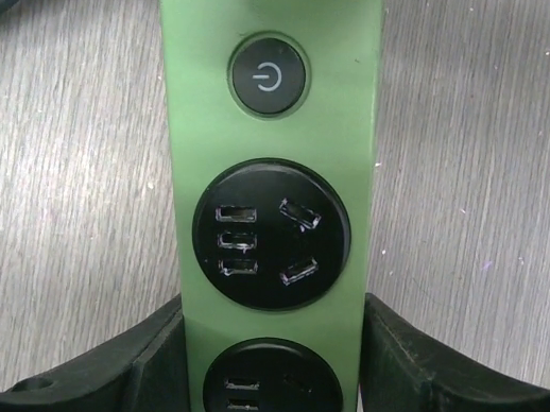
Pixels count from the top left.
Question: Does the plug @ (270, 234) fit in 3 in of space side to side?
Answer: yes

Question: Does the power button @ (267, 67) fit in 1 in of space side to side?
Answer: yes

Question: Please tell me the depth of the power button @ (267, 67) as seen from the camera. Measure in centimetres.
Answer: approximately 9.3 cm

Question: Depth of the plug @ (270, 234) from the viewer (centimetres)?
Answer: approximately 10.3 cm

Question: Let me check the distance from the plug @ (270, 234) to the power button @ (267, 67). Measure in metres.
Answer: approximately 0.035 m

